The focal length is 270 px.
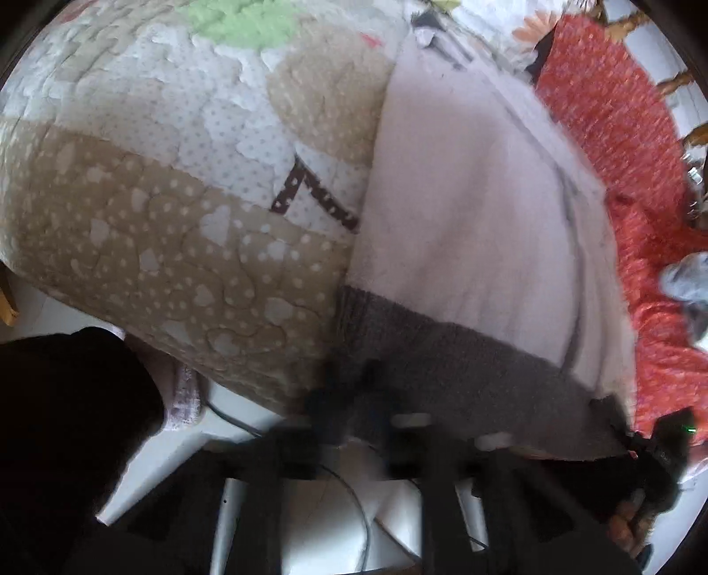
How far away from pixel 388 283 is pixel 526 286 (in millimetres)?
95

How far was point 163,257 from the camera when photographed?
0.091 meters

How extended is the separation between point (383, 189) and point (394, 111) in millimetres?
54

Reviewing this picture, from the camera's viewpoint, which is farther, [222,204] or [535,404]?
[535,404]

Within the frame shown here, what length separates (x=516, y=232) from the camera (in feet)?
0.460

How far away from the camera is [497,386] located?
0.131 metres

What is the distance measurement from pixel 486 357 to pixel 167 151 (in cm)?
17.6

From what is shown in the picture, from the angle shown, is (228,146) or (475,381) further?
(475,381)

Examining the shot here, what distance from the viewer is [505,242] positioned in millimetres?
135

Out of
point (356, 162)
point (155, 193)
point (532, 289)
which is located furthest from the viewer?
point (532, 289)

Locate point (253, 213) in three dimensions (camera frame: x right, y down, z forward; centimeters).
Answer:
(-3.7, -3.1, 9.5)

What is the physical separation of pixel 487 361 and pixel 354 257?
3.49 inches

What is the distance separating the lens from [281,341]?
0.114 metres

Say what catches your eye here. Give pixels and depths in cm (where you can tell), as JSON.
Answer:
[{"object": "quilted bed cover", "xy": [155, 230], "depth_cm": 8.6}, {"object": "grey ribbed hem", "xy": [465, 367], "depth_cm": 12.4}, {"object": "pale pink garment", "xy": [465, 199], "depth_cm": 12.4}, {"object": "red flowered sheet", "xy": [620, 111]}]

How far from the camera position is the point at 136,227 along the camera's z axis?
0.270 feet

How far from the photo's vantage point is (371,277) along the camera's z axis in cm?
10.7

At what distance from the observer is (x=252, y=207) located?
0.094m

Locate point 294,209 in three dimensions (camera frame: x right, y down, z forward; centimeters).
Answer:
(-2.2, -3.3, 10.0)
